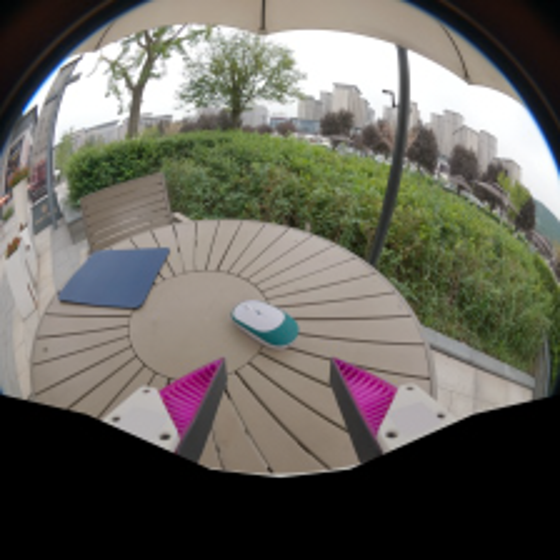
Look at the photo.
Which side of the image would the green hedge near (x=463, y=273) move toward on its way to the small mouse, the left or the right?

left

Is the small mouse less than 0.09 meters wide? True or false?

true

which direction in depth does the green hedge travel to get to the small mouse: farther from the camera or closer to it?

closer

